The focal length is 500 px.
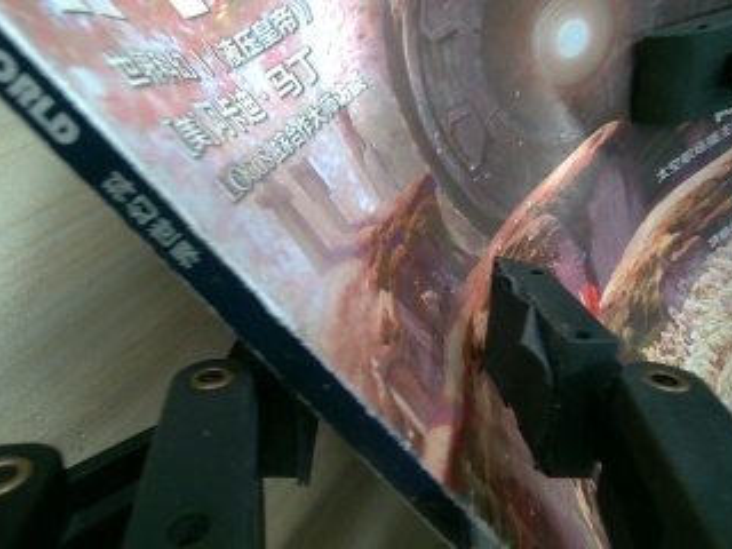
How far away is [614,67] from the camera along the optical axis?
5.12 inches

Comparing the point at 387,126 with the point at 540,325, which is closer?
the point at 540,325

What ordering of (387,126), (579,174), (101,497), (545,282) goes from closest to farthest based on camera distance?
(101,497) < (545,282) < (387,126) < (579,174)

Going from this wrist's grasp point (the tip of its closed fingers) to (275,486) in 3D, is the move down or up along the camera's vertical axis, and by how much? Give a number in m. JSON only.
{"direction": "down", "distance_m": 0.045}

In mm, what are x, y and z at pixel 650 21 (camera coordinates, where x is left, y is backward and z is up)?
(-74, -128, 66)

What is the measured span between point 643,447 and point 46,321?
12.6cm

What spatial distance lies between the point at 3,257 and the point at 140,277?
0.032m

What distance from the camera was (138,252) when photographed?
5.37 inches

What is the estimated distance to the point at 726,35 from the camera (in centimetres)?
11.8

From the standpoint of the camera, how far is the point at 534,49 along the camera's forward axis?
0.123 m

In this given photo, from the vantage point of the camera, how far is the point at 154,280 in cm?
13.5

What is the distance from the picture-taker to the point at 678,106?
0.127m

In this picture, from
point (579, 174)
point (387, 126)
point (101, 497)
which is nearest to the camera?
point (101, 497)

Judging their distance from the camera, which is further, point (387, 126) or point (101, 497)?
point (387, 126)

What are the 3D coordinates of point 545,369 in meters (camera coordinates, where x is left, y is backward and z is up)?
(-0.027, -0.074, -0.014)

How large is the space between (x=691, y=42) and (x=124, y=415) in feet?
0.531

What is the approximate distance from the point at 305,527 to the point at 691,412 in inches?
3.65

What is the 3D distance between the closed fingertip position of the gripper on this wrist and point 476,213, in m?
0.030

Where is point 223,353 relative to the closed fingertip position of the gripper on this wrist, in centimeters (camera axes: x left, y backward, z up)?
(4.8, -1.9, -1.4)

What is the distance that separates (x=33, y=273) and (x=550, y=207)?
0.438ft

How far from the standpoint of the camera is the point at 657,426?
6.0cm

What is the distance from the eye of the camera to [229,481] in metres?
0.051

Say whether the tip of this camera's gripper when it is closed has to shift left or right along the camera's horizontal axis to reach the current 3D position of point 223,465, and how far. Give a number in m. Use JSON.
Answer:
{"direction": "left", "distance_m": 0.025}

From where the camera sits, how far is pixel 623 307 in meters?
0.144

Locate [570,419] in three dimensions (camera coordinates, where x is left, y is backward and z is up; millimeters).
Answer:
(-30, -73, -21)

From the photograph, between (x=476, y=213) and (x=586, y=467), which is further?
(x=476, y=213)

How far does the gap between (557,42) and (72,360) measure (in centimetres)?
14.2
